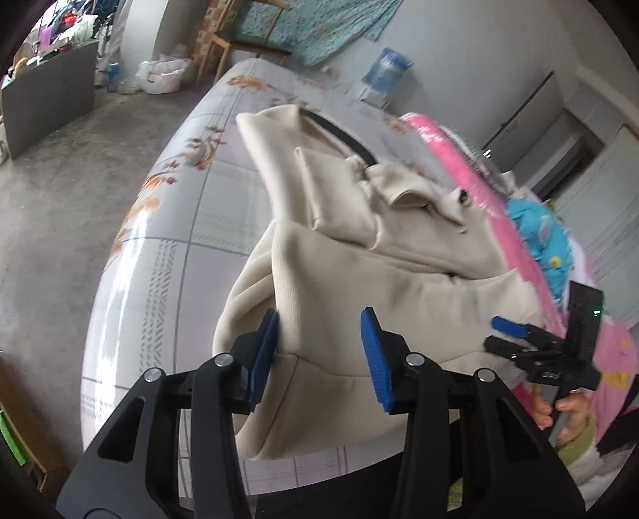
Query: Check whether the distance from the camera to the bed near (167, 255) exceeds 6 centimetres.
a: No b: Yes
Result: b
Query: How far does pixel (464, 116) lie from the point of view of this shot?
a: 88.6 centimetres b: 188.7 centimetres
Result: b
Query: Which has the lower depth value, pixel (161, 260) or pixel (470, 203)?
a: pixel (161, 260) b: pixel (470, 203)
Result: a
